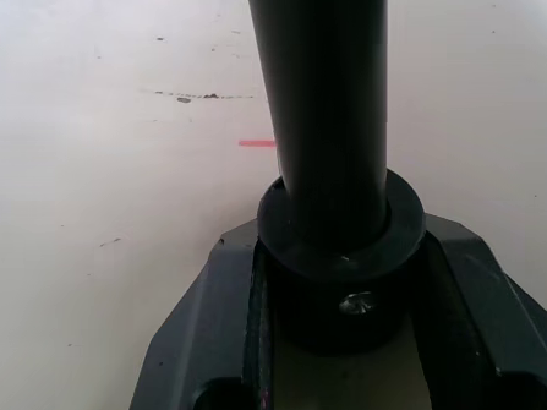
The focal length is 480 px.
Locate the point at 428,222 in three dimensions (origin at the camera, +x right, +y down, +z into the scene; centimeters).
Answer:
(2.7, 0.3, 8.3)

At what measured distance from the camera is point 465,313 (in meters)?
0.06

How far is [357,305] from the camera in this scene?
0.247 feet

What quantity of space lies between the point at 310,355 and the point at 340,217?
0.107ft

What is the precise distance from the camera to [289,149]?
0.222 feet

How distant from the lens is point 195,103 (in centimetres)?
14.6

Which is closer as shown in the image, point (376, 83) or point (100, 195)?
point (376, 83)

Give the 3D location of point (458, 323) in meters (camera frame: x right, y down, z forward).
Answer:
(0.025, 0.016, 0.065)

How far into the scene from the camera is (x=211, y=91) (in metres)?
0.15

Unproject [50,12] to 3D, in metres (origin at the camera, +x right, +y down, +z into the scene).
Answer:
(-0.090, -0.078, 0.192)

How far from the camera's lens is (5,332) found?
9.7 centimetres

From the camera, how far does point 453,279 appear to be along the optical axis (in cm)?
6.9

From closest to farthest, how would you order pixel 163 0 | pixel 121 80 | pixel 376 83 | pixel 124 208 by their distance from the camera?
pixel 376 83 → pixel 124 208 → pixel 121 80 → pixel 163 0

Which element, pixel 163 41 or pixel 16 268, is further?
pixel 163 41

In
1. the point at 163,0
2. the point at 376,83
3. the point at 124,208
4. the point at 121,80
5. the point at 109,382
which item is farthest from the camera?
the point at 163,0

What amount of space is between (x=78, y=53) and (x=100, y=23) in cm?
2.2

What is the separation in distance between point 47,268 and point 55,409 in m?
0.03

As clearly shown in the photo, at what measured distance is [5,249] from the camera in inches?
4.35

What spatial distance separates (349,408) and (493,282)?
0.04 m

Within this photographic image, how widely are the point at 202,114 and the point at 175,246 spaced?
0.163 feet

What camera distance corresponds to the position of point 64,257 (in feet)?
0.35

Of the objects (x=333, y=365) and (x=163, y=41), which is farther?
(x=163, y=41)

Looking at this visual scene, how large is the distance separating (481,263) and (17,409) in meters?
0.08
